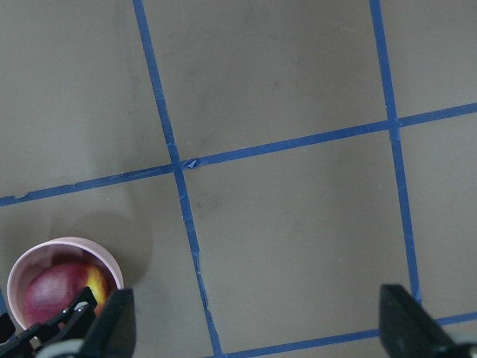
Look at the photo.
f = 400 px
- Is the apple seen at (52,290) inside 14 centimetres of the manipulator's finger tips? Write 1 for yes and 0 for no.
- 0
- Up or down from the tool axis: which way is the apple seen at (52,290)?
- down
